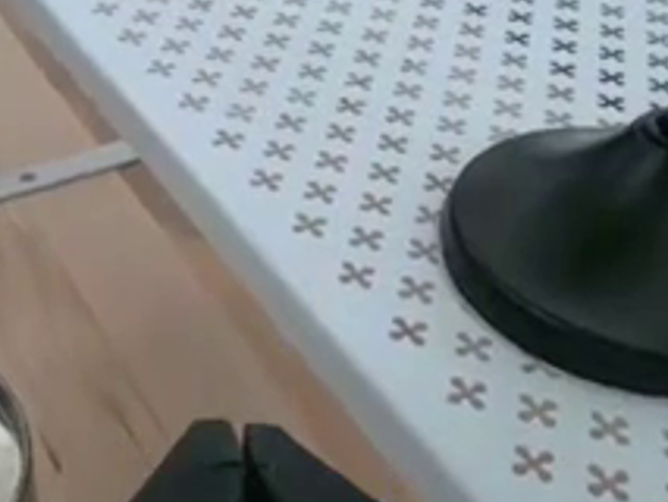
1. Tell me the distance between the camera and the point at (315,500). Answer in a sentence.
The range from the camera to the point at (315,500) is 84 millimeters.
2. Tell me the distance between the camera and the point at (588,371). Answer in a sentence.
The range from the camera to the point at (588,371) is 179 millimeters.
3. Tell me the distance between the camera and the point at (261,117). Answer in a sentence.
The range from the camera to the point at (261,117) is 229 millimeters.
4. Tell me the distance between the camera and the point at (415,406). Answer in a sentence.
The range from the camera to the point at (415,406) is 171 millimeters.
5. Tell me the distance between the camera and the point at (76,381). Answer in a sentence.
The range from the camera to the point at (76,381) is 341 millimeters.
